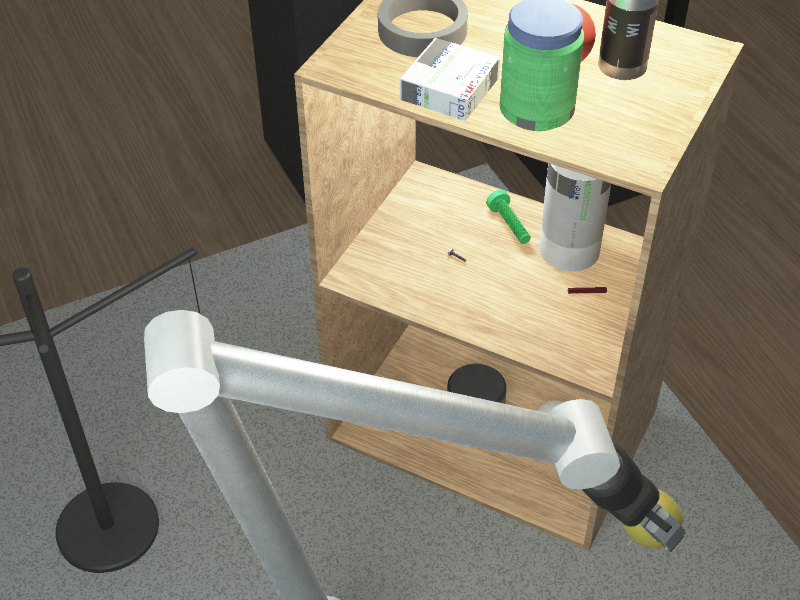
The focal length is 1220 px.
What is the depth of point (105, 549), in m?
1.604
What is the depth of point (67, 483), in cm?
169.1
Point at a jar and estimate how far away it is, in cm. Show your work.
Location: (541, 64)
Opposite edges: (502, 62), (579, 67)
Size in pixels = √((579 − 502)² + (67 − 62)²) = 77 px
Actual size ≈ 7.3 cm
Distance = focal length × actual size ÷ size in pixels = 1220 × 7.3 ÷ 77 = 115.7 cm
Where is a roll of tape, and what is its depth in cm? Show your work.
Location: (420, 40)
Opposite edges: (378, 28), (466, 28)
Size in pixels = 466 − 378 = 88 px
Actual size ≈ 9.3 cm
Distance = focal length × actual size ÷ size in pixels = 1220 × 9.3 ÷ 88 = 128.9 cm
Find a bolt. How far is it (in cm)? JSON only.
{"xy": [507, 214], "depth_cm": 154.9}
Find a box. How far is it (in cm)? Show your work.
Location: (449, 79)
Opposite edges: (411, 66), (488, 91)
Size in pixels = √((488 − 411)² + (91 − 66)²) = 81 px
Actual size ≈ 8.2 cm
Distance = focal length × actual size ÷ size in pixels = 1220 × 8.2 ÷ 81 = 123.5 cm
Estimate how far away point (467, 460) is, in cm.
170.2
